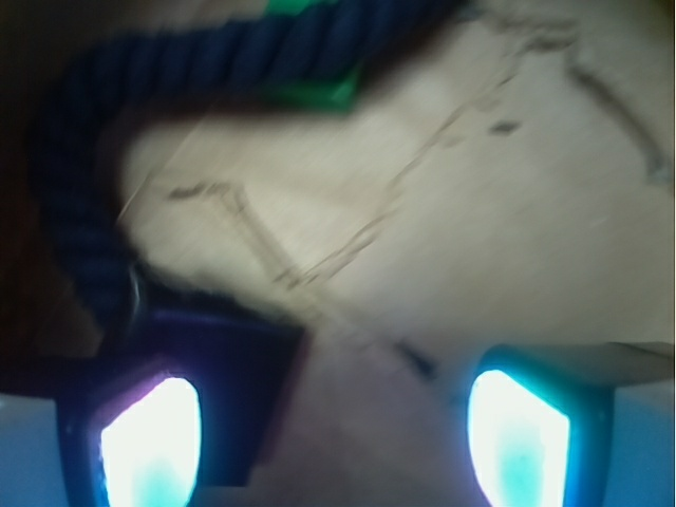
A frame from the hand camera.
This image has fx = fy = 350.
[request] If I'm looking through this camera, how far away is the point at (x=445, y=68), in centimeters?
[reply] 10.0 centimeters
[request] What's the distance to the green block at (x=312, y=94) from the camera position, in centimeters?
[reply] 10.0 centimeters
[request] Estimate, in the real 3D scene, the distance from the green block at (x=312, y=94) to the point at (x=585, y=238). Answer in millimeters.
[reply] 90 millimeters
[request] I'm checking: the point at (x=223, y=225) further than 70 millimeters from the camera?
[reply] yes
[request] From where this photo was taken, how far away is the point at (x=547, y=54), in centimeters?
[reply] 9.7 centimeters
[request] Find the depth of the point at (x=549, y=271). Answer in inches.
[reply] 3.8 inches
